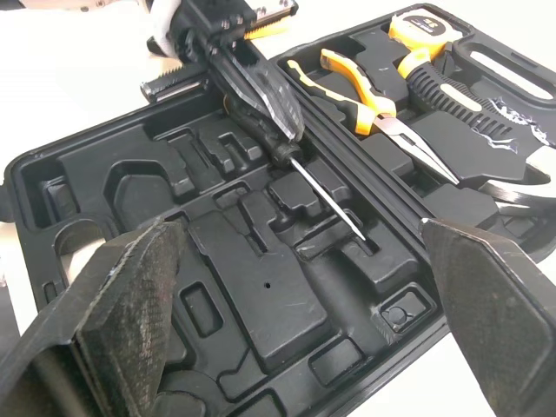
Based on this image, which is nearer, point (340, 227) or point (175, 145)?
point (340, 227)

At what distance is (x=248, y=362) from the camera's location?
0.521ft

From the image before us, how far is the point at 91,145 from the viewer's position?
9.17 inches

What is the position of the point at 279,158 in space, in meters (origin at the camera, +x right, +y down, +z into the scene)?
(0.001, -0.032, 0.222)

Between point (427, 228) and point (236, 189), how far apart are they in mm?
142

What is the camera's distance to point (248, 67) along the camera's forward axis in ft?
0.720

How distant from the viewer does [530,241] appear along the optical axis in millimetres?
183

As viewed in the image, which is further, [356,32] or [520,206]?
[356,32]

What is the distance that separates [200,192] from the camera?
21.9 cm

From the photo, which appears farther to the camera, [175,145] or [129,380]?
[175,145]

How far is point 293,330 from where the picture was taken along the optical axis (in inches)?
6.41

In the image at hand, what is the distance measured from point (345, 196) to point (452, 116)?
9.9 centimetres

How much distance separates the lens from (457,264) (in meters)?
0.081

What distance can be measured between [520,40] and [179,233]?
1.242 ft

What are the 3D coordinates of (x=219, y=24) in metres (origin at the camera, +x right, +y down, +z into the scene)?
(-0.035, -0.112, 0.207)

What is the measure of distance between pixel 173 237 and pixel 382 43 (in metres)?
0.266

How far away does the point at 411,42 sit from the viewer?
0.914 feet

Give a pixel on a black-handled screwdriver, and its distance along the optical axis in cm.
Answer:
(326, 198), 20.4 cm
